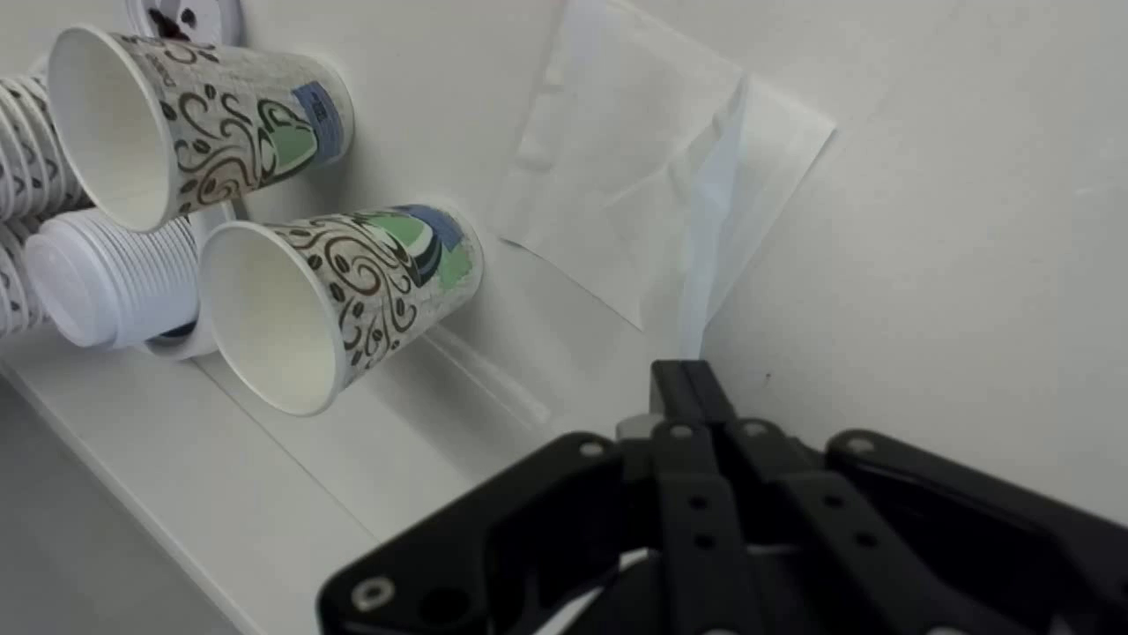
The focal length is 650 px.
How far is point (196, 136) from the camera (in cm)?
28.0
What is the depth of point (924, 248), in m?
0.245
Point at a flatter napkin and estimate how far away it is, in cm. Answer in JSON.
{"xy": [659, 138], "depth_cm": 28.2}
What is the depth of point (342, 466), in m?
0.506
